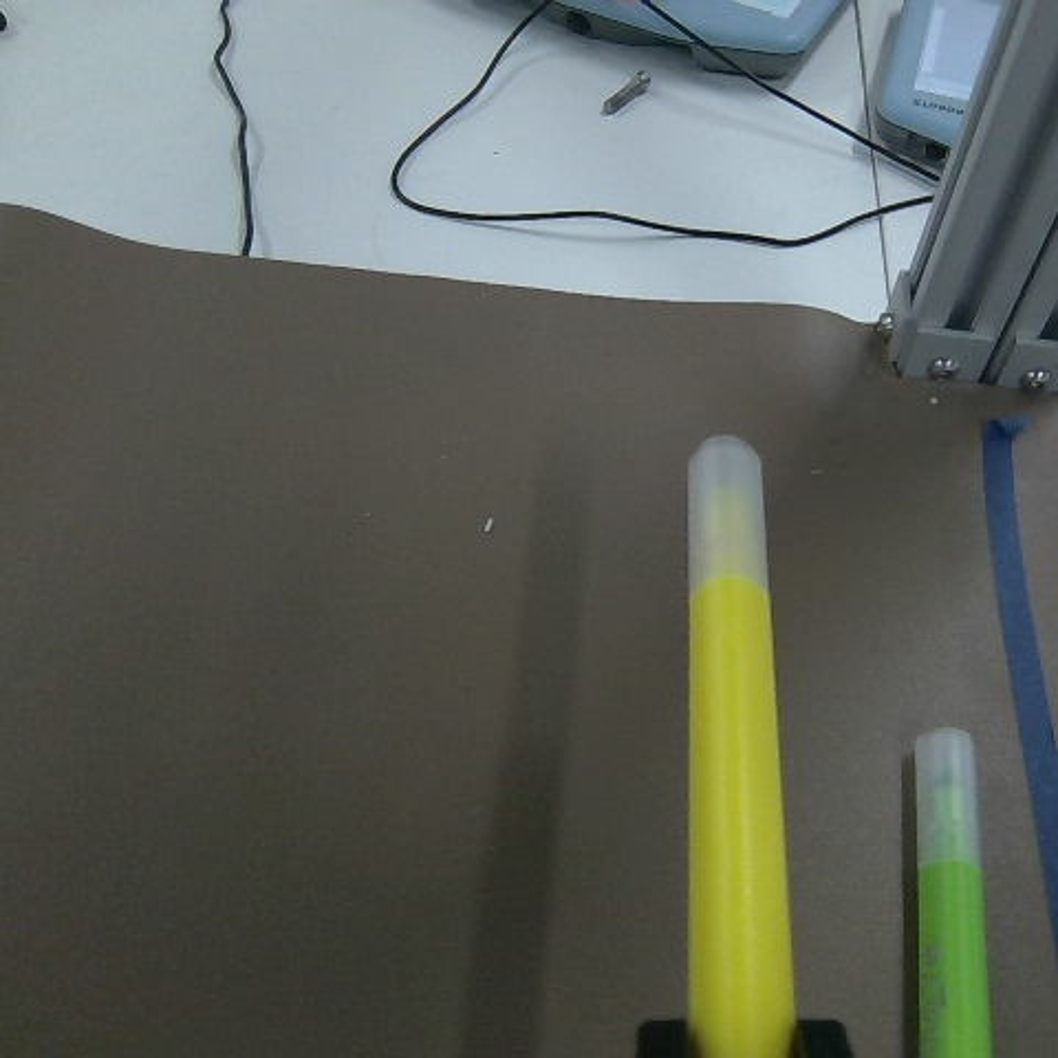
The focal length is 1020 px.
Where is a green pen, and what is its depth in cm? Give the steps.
Location: (946, 849)
Edge pixels: (919, 893), (981, 892)
Apparent size = √((981 - 919)² + (893 - 892)²) = 62 px
Real size ≈ 1.4 cm
Depth = focal length × real size / apparent size = 1020 × 1.4 / 62 = 23.0 cm
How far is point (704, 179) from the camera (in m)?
0.61
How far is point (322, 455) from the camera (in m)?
0.32
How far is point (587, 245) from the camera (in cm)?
56.5
